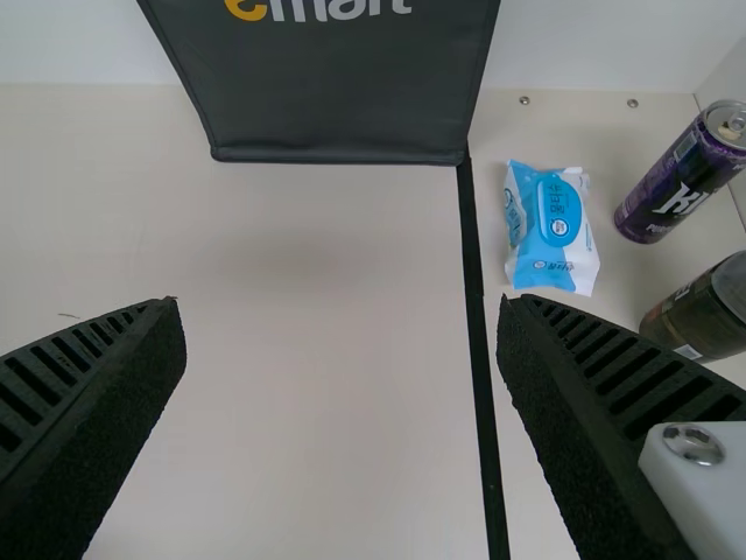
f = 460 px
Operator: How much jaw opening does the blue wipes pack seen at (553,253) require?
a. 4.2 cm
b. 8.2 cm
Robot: b.
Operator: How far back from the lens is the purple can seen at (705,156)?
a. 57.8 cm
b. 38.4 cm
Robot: b.
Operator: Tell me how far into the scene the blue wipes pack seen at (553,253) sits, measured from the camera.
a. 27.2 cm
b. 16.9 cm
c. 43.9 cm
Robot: c.
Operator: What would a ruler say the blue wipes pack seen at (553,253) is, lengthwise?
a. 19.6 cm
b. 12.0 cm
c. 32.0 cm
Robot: b.
